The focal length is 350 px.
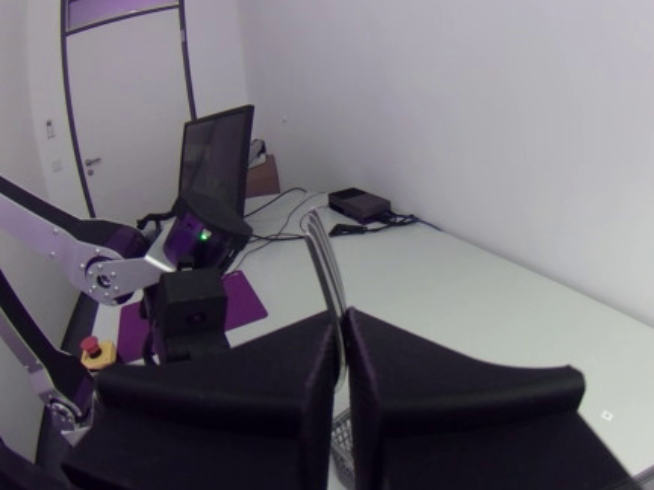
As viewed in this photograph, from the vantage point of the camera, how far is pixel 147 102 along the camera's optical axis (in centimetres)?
223.5

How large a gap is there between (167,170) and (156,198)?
9.64 inches

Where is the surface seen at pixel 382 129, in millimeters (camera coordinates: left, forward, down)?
(-184, 1104, -390)

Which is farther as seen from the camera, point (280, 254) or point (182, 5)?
point (182, 5)

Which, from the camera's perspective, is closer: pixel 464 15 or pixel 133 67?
pixel 464 15

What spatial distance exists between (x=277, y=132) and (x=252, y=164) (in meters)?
0.799

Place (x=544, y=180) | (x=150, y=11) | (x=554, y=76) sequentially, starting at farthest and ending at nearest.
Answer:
(x=150, y=11)
(x=544, y=180)
(x=554, y=76)

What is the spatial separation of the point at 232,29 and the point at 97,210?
1.805 m

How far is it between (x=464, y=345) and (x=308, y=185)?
146.2 cm

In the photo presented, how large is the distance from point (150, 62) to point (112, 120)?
530 mm

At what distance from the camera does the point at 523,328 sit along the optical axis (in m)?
0.545

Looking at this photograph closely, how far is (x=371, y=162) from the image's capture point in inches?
48.50

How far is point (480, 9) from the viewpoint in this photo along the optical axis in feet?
1.948

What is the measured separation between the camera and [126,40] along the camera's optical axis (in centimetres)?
198.3

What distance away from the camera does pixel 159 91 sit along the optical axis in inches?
88.46

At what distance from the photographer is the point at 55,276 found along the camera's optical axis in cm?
199.1

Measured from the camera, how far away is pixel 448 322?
60.7 cm

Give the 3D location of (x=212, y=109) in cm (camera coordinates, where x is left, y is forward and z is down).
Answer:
(91.5, 246.3, -105.4)

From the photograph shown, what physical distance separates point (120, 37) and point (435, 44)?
8.160 feet

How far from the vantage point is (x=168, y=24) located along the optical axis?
207.9cm

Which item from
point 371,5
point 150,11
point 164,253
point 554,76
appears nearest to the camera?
point 164,253

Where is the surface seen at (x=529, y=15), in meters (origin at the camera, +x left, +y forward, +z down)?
(-0.409, 0.496, -0.467)

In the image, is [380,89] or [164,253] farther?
[380,89]
